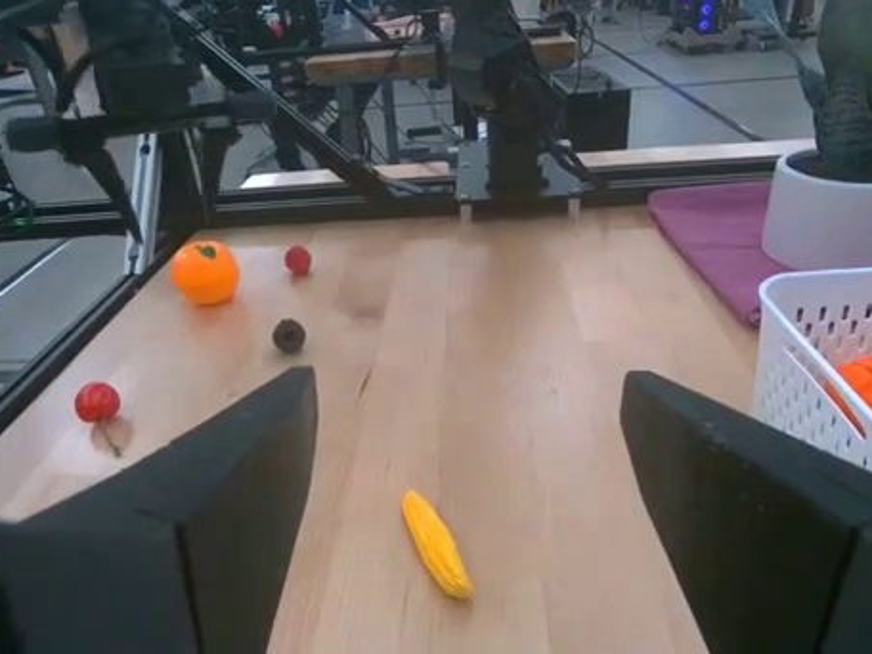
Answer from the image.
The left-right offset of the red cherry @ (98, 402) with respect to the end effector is 210 mm left.
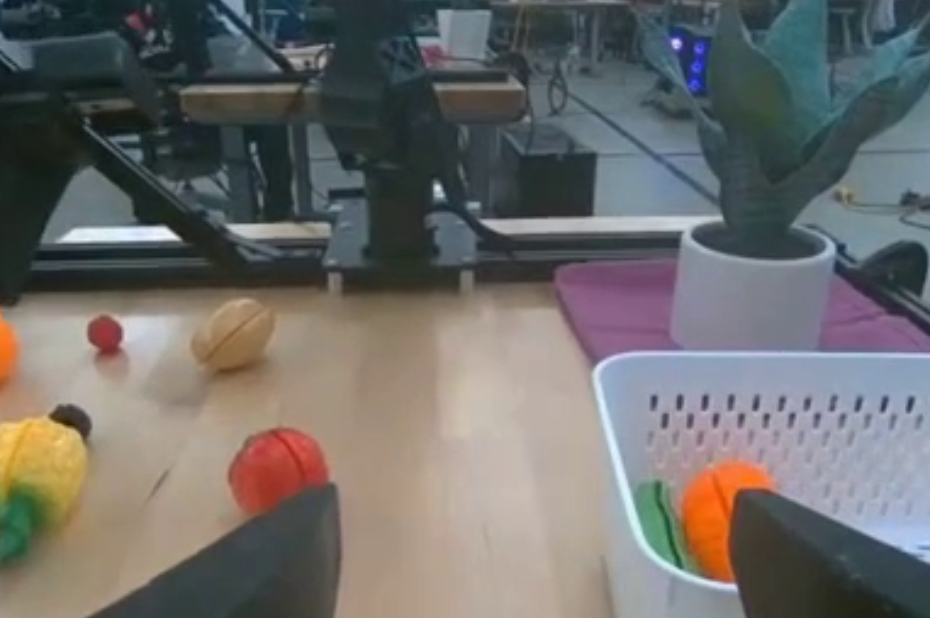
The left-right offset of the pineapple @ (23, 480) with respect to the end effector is 209 mm left.
